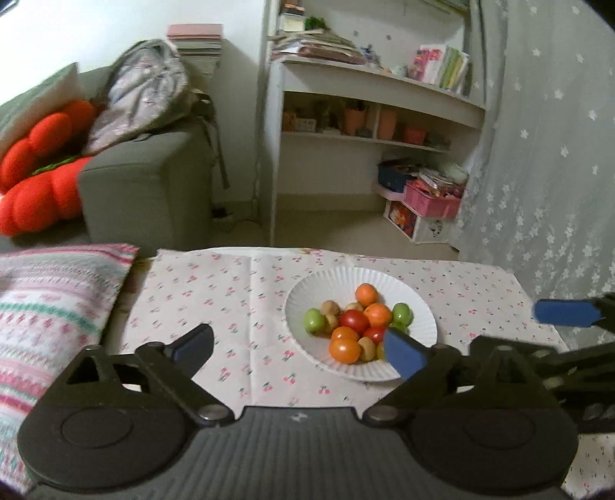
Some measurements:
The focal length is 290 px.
Of the white paper plate at (326, 279) and the pink basket at (431, 201), which has the smaller depth?
the white paper plate

Need depth of the cherry-print tablecloth at (230, 291) from the camera.
about 44.8 centimetres

Where along the depth axis is the grey sofa at (146, 192), counting from the camera?
about 42.9 centimetres

Find the depth of point (478, 331).
about 40.4 centimetres

